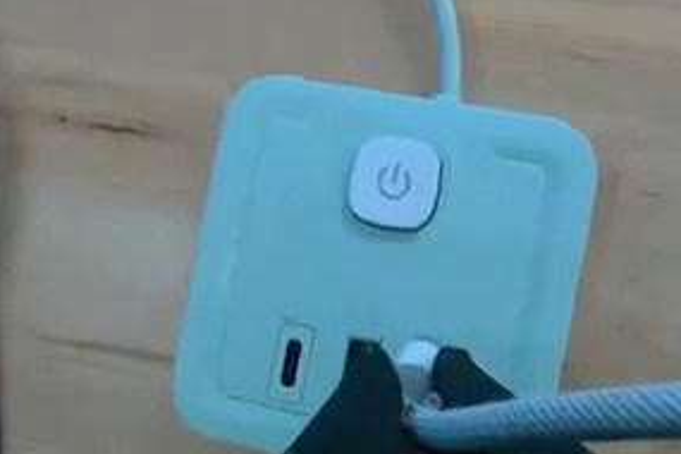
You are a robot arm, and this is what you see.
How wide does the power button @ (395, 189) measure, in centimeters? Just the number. 1.5
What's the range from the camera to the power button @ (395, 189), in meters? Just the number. 0.131
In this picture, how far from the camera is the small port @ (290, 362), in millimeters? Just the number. 135
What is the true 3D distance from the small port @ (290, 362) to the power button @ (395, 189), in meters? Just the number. 0.035
